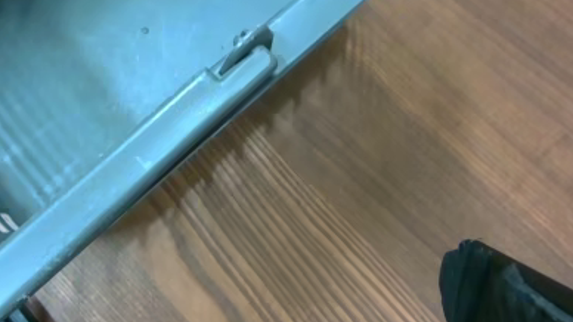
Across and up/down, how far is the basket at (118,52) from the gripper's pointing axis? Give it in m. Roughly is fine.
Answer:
Left by 0.10 m / down by 0.09 m.
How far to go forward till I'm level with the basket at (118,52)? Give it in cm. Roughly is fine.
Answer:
About 35 cm.
